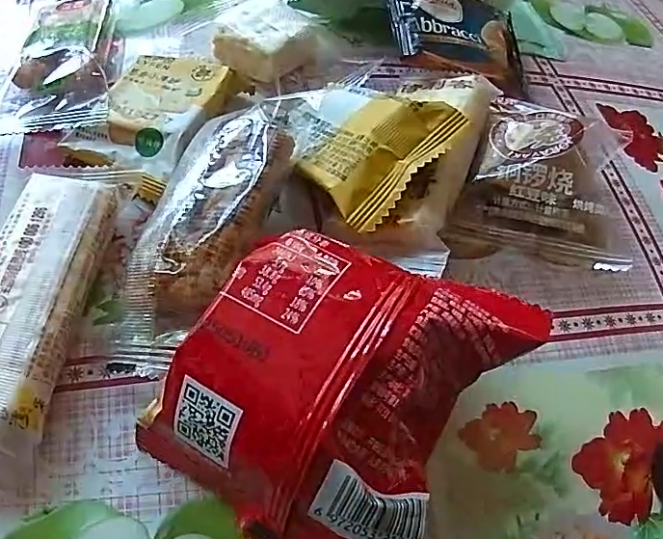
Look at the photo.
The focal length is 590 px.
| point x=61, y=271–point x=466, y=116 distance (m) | 0.135 |
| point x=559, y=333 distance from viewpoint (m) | 0.177 |
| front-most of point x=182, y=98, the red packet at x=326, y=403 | red packet at x=326, y=403 |
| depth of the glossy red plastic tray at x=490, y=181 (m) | no glossy red plastic tray in view |
